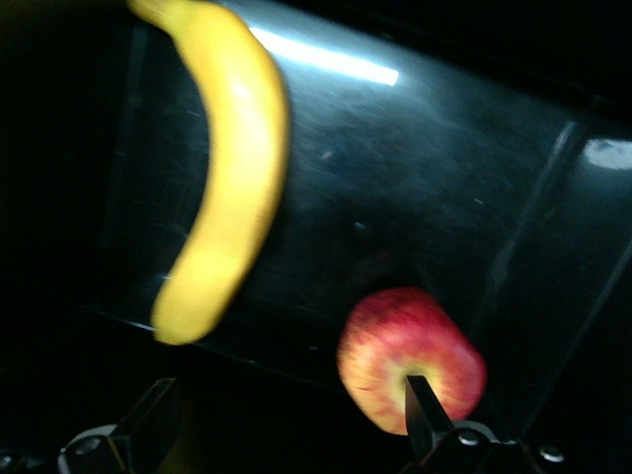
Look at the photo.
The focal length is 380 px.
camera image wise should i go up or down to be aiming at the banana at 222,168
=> Go up.
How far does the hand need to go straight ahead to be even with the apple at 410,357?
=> About 17mm, forward only.
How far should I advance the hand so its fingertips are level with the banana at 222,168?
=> Estimated 29mm.
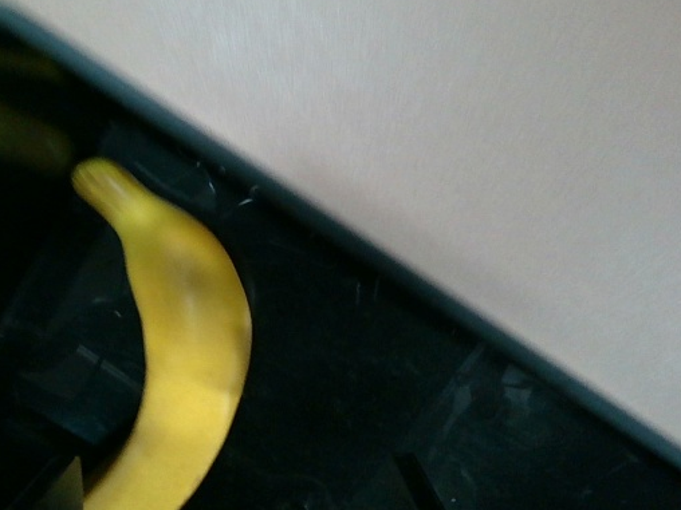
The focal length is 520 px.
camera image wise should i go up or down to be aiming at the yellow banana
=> Go up.
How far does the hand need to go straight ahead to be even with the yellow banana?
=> About 20mm, forward only.
